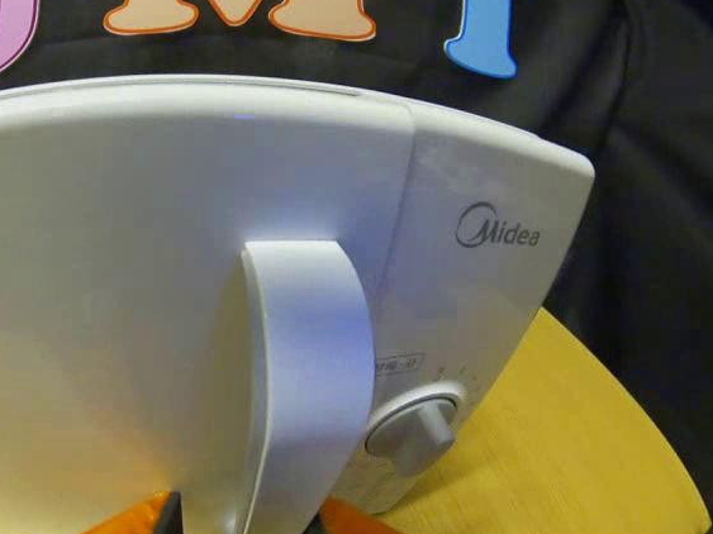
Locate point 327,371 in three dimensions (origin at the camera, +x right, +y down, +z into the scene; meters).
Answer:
(-0.005, 0.022, 0.073)

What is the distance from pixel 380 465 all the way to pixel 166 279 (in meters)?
0.127

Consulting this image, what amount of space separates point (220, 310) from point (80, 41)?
21.06 inches

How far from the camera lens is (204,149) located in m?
0.071

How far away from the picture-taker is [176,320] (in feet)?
0.283

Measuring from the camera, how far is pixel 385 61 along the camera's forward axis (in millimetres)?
510

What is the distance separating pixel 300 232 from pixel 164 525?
110 millimetres

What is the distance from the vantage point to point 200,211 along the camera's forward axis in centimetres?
7.6

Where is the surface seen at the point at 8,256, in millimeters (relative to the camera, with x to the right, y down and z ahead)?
(-72, -6, 62)

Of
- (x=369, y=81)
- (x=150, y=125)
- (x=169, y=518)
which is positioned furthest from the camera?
(x=369, y=81)

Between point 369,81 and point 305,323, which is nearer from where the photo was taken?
point 305,323

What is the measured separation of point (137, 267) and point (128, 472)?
9.3cm

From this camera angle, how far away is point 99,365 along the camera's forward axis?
84 millimetres

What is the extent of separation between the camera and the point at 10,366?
7.3 centimetres

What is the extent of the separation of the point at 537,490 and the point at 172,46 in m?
0.646

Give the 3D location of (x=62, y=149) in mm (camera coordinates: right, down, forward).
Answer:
(-52, -28, 58)

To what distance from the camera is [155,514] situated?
0.320 feet

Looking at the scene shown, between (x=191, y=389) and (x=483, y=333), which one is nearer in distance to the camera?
(x=191, y=389)

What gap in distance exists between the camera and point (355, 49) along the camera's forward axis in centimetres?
48.8

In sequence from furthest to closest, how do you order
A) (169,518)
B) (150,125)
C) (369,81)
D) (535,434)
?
(369,81)
(535,434)
(169,518)
(150,125)

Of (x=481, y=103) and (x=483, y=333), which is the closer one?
(x=483, y=333)

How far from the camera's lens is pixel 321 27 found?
454 mm

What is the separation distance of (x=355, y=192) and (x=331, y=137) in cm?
1.5
